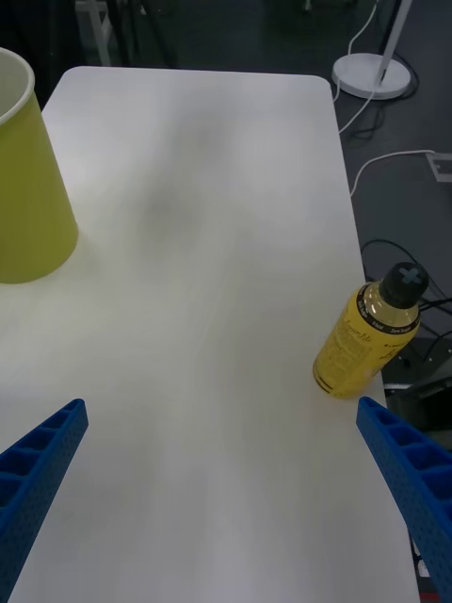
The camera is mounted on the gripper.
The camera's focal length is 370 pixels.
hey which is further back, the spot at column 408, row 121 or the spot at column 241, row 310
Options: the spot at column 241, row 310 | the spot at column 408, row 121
the spot at column 408, row 121
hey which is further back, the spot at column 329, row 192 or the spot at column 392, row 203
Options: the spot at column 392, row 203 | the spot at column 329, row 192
the spot at column 392, row 203
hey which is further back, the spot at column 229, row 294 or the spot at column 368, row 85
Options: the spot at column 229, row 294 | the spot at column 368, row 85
the spot at column 368, row 85
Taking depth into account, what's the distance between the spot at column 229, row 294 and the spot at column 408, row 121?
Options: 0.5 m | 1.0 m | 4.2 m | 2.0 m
2.0 m
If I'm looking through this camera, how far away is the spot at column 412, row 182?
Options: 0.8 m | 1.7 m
1.7 m
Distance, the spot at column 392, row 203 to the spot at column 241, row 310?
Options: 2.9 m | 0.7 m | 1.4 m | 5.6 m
1.4 m
